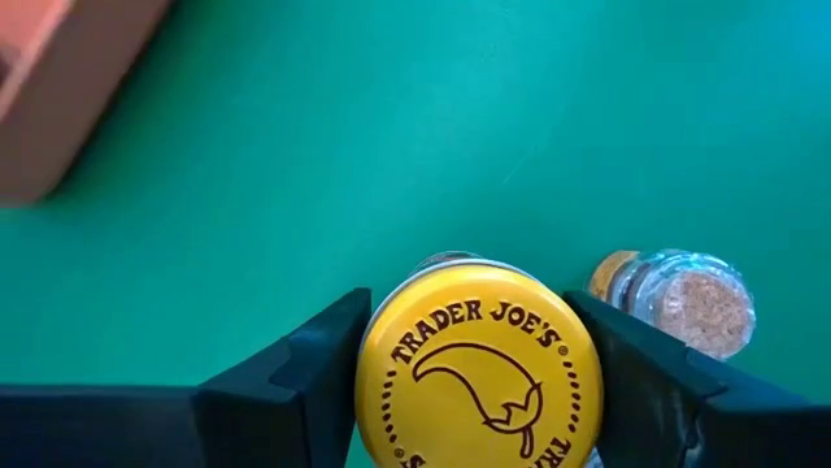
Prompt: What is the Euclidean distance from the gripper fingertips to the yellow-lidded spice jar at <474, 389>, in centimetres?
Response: 3.1

